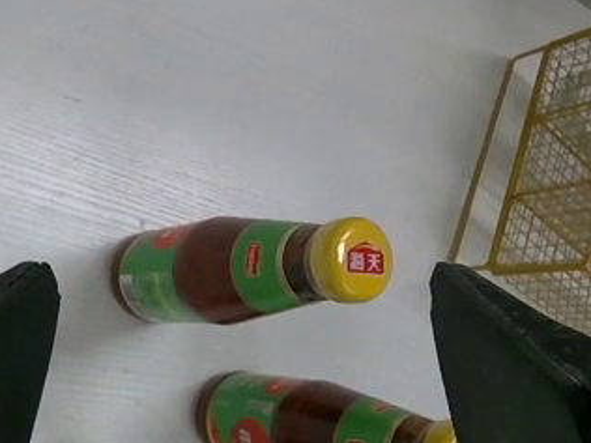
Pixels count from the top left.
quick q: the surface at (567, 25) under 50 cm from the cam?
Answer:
Nope
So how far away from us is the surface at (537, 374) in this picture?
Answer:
The depth is 9.3 cm.
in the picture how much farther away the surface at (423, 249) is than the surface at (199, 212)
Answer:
I'd say 10.9 cm.
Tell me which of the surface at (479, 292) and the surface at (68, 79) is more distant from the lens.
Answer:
The surface at (68, 79) is more distant.
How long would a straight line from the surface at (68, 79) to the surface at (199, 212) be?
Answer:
Roughly 11.1 cm in a straight line.
